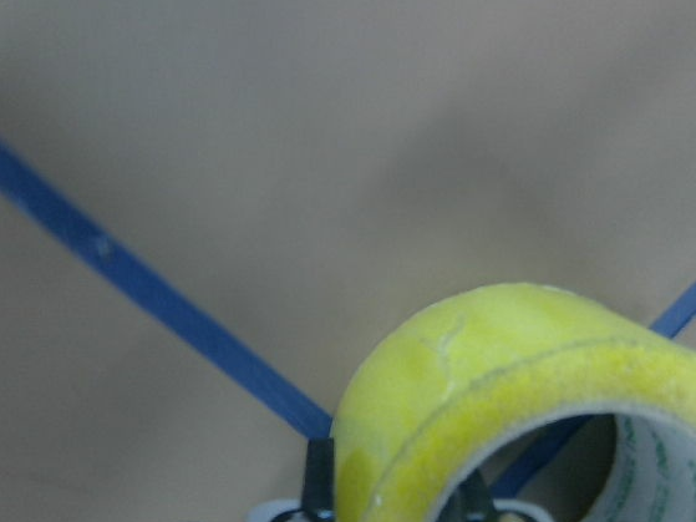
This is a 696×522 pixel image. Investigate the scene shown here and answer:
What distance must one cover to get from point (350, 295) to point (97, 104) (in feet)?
0.267

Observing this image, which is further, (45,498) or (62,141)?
(45,498)

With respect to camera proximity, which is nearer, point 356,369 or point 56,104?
point 56,104

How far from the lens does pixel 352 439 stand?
0.458 feet

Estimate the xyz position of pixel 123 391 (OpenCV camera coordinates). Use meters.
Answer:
(-0.063, 0.036, 0.160)

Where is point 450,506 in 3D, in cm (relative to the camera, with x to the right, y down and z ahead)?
(2.4, 5.7, 13.3)

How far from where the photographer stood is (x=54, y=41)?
13.7 centimetres

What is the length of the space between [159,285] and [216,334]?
2.0cm

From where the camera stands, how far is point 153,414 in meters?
0.163

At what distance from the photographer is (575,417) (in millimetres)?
182

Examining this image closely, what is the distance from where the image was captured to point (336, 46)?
0.481 feet

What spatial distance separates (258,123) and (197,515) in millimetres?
116

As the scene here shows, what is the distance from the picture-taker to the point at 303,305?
161 mm

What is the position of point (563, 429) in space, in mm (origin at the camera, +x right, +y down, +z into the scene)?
(68, 53, 182)

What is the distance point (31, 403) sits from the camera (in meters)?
0.157

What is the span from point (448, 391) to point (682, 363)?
48mm

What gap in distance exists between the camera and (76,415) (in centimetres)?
15.9

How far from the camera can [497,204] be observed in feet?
0.533

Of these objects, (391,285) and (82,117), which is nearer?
(82,117)

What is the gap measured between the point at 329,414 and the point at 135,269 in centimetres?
6.9

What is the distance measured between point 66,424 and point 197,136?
0.289 feet
